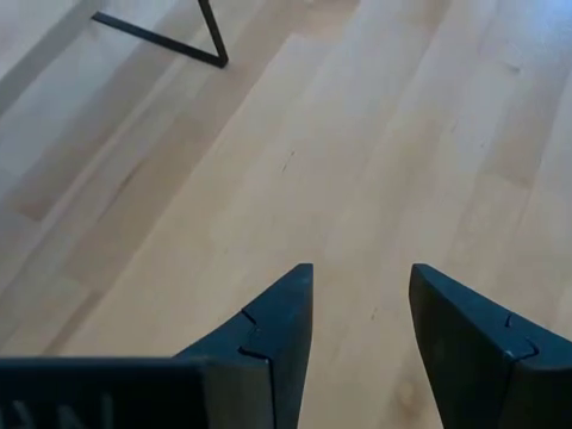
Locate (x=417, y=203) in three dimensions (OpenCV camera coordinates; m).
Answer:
(0.115, -0.010, 0.327)

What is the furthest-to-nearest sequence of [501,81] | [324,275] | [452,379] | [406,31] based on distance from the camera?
[406,31] → [501,81] → [324,275] → [452,379]

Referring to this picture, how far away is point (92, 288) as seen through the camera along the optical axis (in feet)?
1.09

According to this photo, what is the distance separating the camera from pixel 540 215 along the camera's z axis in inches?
12.19

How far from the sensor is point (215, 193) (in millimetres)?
354

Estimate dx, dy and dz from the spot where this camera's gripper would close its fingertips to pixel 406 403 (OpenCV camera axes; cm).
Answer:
(6.6, 11.7, 16.2)

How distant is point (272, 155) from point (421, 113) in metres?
0.15

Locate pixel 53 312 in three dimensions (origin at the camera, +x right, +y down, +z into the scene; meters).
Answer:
(-0.187, 0.079, 0.329)

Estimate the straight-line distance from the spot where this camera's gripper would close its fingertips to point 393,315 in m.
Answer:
0.20

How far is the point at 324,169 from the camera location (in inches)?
13.80

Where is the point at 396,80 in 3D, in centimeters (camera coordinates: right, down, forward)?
(11.2, -13.6, 38.1)

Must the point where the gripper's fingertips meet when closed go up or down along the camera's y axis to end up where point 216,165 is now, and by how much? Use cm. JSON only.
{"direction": "up", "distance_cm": 6.6}

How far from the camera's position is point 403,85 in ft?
1.24

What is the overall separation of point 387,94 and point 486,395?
1.162 feet

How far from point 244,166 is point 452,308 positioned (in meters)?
0.30

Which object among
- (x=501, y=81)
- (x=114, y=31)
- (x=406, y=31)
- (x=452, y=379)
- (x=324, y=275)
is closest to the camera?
(x=452, y=379)

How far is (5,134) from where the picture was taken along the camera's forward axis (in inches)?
15.86

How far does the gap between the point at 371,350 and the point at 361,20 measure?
1.125ft

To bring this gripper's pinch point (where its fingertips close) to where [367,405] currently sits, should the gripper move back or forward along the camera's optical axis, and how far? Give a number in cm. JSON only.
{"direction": "forward", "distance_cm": 16.5}

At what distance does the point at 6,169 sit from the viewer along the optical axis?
1.269 feet

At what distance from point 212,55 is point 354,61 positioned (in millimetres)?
149

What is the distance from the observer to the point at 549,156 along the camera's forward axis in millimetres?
329

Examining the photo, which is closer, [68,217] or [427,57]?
[68,217]

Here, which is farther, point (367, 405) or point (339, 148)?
point (339, 148)

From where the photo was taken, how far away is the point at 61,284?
337mm

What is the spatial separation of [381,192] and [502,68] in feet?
0.63

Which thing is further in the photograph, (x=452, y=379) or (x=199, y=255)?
(x=199, y=255)
